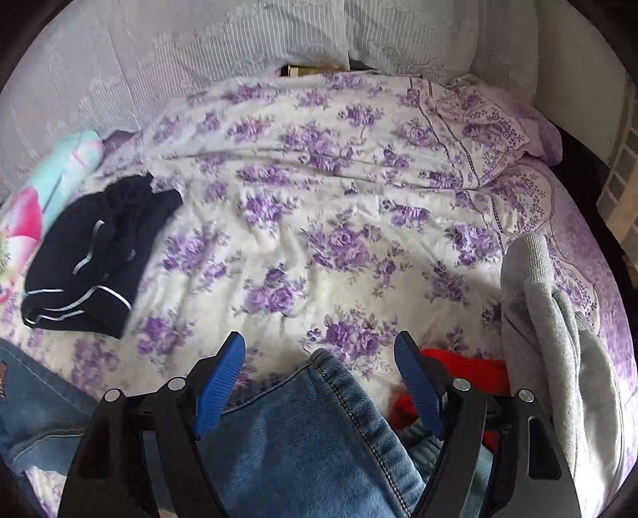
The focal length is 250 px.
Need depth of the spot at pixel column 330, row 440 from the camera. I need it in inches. 4.7
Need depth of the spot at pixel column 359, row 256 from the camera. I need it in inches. 8.7
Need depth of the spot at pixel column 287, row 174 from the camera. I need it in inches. 10.6
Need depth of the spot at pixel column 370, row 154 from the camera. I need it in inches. 11.2
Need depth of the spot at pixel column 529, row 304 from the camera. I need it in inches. 4.5
